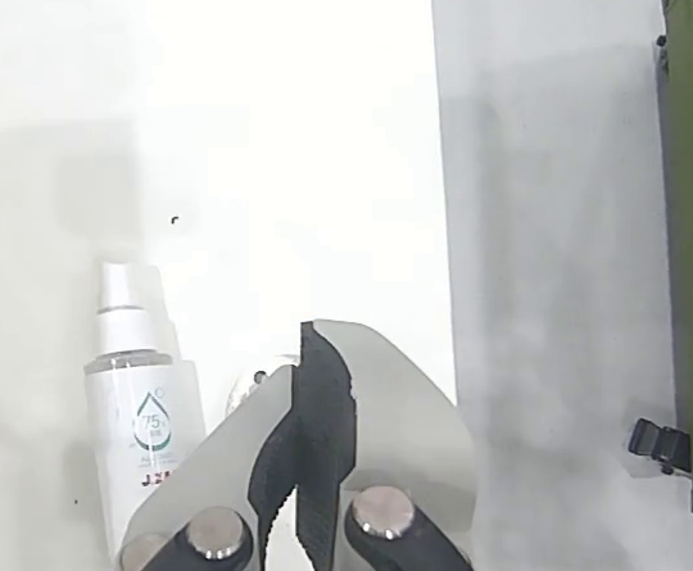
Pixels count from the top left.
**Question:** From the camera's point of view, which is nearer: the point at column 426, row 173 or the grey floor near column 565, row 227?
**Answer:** the point at column 426, row 173

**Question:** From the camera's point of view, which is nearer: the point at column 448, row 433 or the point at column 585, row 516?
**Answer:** the point at column 448, row 433

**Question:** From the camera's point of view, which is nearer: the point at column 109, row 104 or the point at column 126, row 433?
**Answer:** the point at column 126, row 433

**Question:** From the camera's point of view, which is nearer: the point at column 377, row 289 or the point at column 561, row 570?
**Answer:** the point at column 377, row 289

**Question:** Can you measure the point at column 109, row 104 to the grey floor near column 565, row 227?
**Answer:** 75.1 centimetres

